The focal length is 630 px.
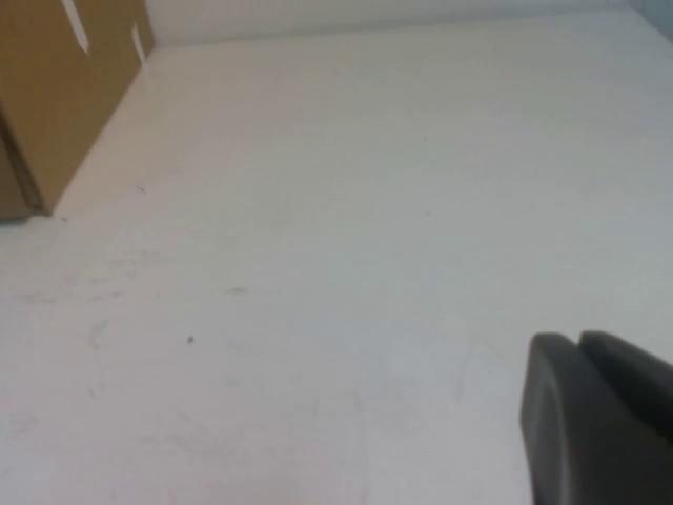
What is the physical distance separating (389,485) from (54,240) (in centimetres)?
29.4

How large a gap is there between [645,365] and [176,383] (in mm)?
272

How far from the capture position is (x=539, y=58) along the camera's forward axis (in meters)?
0.646

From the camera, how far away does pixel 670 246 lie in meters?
0.393

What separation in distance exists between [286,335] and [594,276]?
0.603ft

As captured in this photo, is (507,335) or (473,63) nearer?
(507,335)

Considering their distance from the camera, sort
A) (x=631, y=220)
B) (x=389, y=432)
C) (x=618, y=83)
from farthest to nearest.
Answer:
(x=618, y=83), (x=631, y=220), (x=389, y=432)

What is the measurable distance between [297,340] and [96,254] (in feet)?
0.541

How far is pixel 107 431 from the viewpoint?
30.9 cm

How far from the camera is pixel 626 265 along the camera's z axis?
382mm

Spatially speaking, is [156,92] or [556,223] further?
[156,92]

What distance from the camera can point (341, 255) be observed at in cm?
40.8

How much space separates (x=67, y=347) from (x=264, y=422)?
0.422 feet

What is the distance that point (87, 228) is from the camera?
45.2cm

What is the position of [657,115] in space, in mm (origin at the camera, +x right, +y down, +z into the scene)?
(272, -120, 529)

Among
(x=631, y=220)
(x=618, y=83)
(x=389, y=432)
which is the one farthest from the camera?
(x=618, y=83)

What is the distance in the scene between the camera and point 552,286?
0.371m

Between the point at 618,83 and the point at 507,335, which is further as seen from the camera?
the point at 618,83

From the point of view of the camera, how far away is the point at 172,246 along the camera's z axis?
427mm

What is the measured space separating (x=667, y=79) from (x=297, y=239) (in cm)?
39.7

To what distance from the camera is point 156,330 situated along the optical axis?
36.3 centimetres

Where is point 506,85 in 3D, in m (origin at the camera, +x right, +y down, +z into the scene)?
(0.167, -0.163, 0.599)

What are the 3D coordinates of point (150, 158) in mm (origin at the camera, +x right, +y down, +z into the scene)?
(-147, -84, 530)
